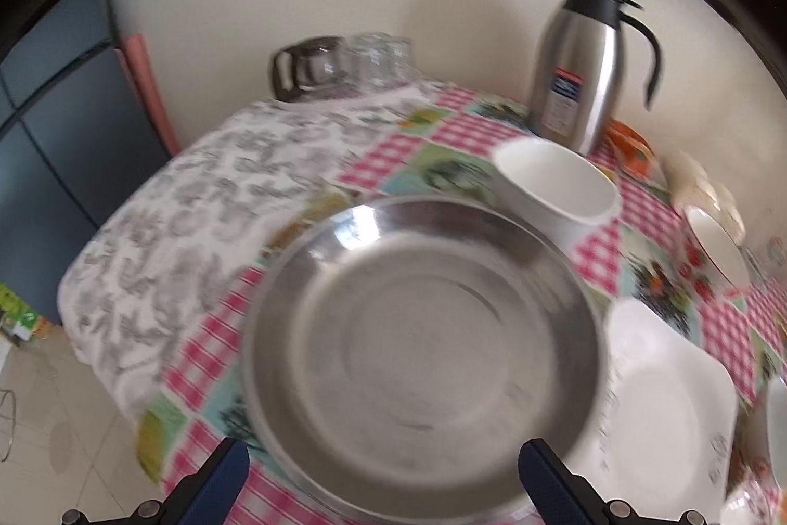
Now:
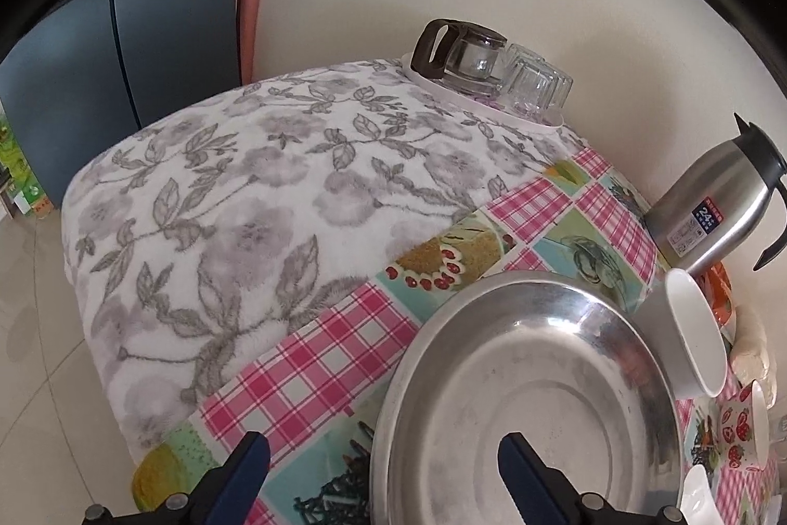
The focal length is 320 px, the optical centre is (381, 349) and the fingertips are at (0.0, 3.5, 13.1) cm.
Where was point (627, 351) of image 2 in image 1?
[479, 226]
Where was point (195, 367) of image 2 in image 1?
[159, 358]
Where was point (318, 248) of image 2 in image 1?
[218, 260]
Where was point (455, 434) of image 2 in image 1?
[320, 338]
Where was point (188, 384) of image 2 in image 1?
[156, 370]
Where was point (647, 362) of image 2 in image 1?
[499, 225]
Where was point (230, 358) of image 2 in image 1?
[177, 344]
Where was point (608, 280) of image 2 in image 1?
[470, 183]
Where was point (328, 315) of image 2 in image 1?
[227, 296]
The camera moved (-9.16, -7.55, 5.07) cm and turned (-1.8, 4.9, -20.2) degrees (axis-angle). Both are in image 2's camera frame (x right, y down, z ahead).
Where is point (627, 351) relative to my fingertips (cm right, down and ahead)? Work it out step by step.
Match in image 1: (479, 226)
Lens distortion: too large to triangulate
Estimated depth ≈ 18.1 cm
Right of the camera ≈ 17.7 cm
Down from the camera ≈ 0.2 cm
From the fingertips = (right, down, depth) − fingertips = (17.7, 0.2, 18.1) − (0.0, 3.5, 13.1) = (17.7, -3.3, 5.0) cm
If I closed now, would that point be between the fingertips? no
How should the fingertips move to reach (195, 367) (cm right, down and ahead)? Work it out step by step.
Match in image 1: (159, 358)
Lens distortion: too large to triangulate
Estimated depth ≈ 15.0 cm
Right of the camera ≈ -10.0 cm
Down from the camera ≈ 0.9 cm
From the fingertips = (right, down, depth) − fingertips = (-10.0, 0.9, 15.0) − (0.0, 3.5, 13.1) = (-10.0, -2.6, 1.9) cm
If I closed now, would that point be between the fingertips? no
